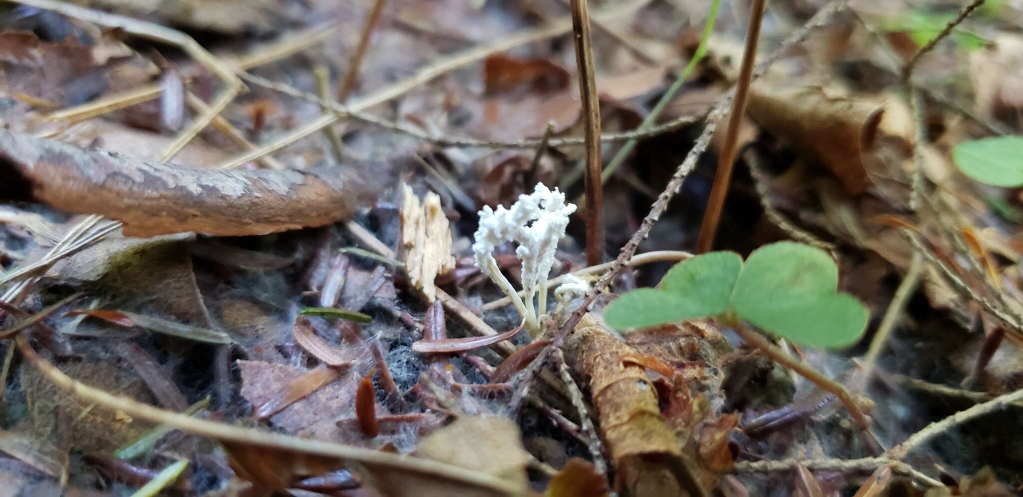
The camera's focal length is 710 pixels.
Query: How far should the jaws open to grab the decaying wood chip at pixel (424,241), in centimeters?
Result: 0.8 centimeters
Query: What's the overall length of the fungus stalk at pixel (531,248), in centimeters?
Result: 1.8 centimeters
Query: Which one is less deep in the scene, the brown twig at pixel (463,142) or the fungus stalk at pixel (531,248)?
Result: The fungus stalk
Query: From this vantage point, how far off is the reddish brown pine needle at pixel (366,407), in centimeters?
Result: 8.4 centimeters
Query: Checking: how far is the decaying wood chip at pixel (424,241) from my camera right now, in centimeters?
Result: 11.3 centimeters
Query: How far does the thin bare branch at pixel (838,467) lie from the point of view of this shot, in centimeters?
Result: 8.6 centimeters
